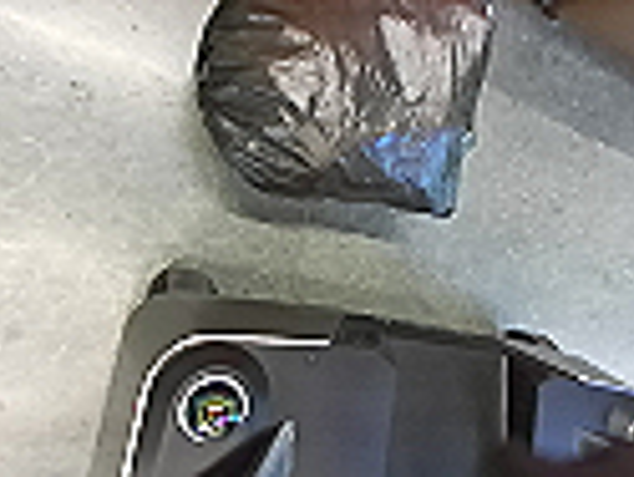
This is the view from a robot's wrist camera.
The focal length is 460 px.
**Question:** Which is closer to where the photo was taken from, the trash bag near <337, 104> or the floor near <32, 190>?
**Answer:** the trash bag

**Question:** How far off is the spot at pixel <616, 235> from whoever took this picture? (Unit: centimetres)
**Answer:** roughly 96.2 cm

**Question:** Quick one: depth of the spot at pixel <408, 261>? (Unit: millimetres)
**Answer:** roughly 770 mm

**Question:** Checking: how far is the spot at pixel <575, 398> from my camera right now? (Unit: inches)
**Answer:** roughly 21.2 in

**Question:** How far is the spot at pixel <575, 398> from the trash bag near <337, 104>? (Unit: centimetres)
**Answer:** roughly 45.3 cm

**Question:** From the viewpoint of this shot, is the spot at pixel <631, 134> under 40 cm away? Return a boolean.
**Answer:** false

